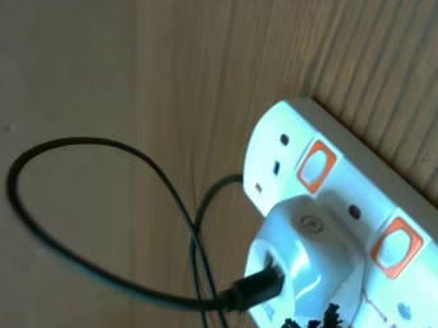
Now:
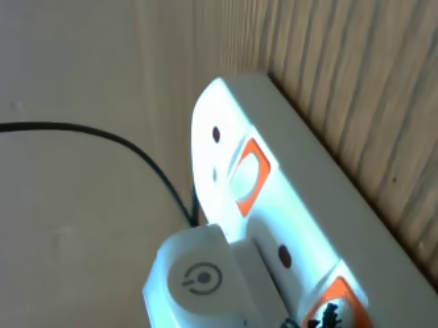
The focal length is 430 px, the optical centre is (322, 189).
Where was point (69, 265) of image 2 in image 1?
[37, 287]
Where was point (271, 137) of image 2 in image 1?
[333, 139]
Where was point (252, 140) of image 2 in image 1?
[319, 141]
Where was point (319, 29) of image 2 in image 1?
[366, 70]
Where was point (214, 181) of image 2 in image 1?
[275, 173]
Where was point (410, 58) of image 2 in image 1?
[436, 89]
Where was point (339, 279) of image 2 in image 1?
[397, 219]
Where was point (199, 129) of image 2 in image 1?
[264, 137]
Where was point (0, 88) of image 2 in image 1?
[1, 111]
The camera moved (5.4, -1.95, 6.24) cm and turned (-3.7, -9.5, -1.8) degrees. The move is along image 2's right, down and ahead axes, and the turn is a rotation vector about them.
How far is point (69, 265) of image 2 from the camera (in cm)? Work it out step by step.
Same point in image 1: (37, 287)
Lens distortion: small
With the camera's turn undone = (37, 287) rotated by (3.7, 9.5, 1.8) degrees = (131, 244)
Shift in x = 131 − 69 = 62 px
Pixels from centre = 131 − 322 = -191 px
Depth = (focal length × move right − pixels from centre × move ahead) / shift = (430 × 5.4 − (-191) × 6.24) / 62 = (2322 − (-1191.84)) / 62 = 3513.84 / 62 = 56.7 cm
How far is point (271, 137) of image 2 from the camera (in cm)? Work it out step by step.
Same point in image 1: (333, 139)
Lens distortion: small
With the camera's turn undone = (333, 139) rotated by (3.7, 9.5, 1.8) degrees = (408, 111)
Shift in x = 408 − 271 = 137 px
Pixels from centre = 408 − 322 = 86 px
Depth = (focal length × move right − pixels from centre × move ahead) / shift = (430 × 5.4 − 86 × 6.24) / 137 = (2322 − 536.64) / 137 = 1785.36 / 137 = 13.0 cm
